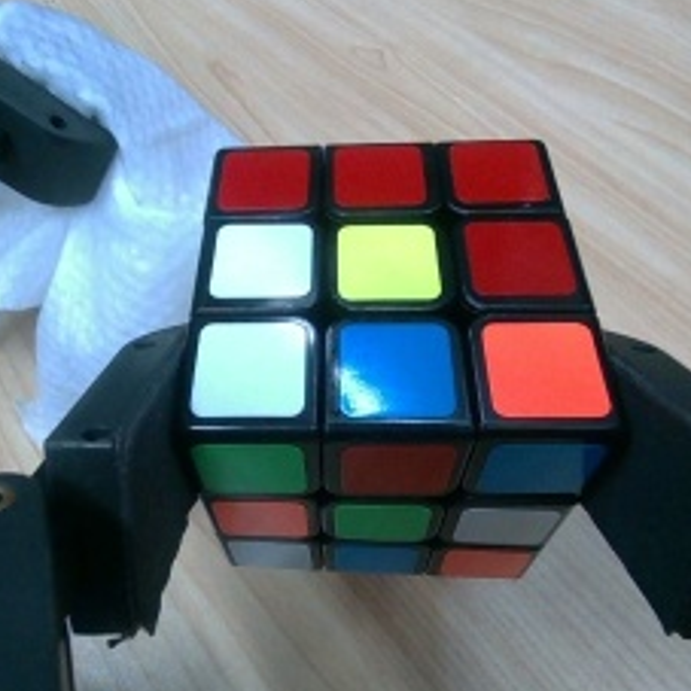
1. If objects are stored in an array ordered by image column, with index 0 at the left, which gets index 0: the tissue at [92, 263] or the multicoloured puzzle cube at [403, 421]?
the tissue
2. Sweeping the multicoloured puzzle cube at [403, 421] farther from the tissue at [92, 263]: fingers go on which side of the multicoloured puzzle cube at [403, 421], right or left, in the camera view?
left
